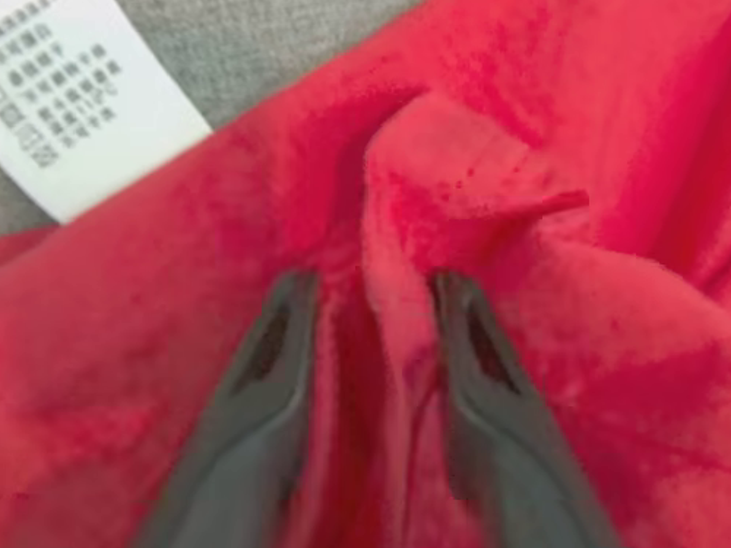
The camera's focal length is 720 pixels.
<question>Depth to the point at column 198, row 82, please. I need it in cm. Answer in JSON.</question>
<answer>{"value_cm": 10.6}</answer>
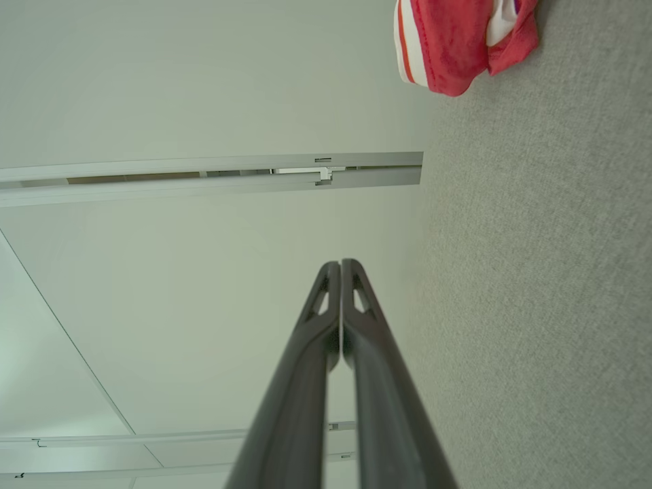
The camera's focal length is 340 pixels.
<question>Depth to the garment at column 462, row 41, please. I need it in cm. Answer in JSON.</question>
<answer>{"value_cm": 19.1}</answer>
